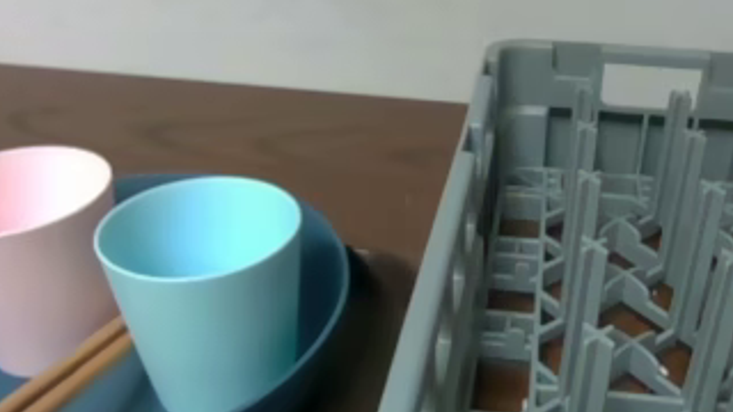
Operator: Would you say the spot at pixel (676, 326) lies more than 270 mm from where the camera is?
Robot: Yes
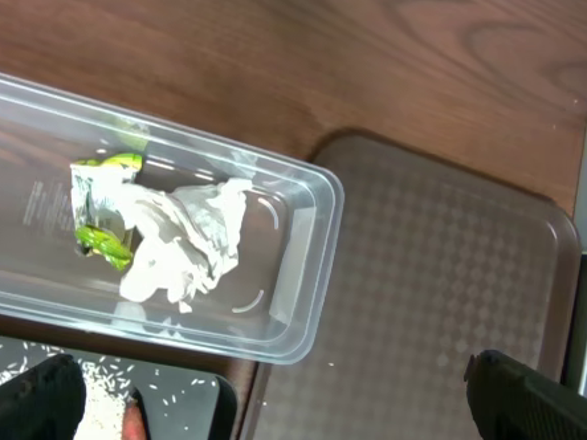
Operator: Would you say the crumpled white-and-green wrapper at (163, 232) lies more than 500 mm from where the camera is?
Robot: No
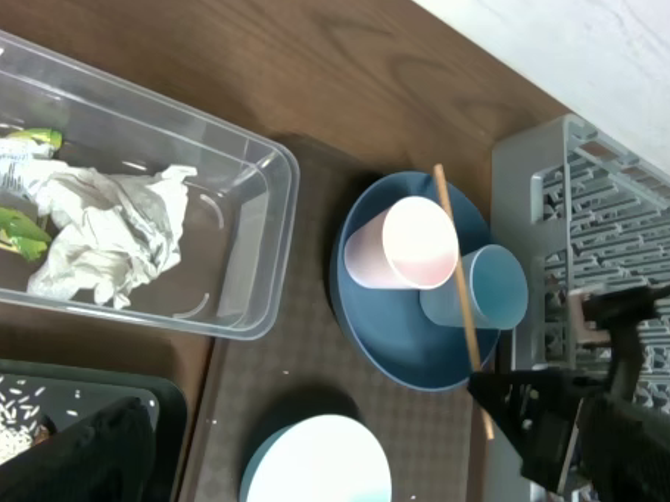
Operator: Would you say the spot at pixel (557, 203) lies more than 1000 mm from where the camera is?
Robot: No
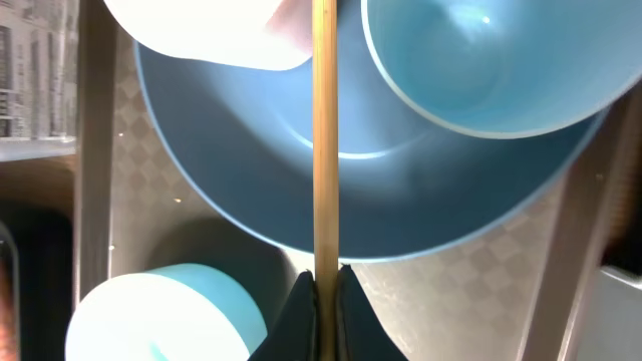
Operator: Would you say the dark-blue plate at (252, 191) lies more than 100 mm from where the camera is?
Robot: Yes
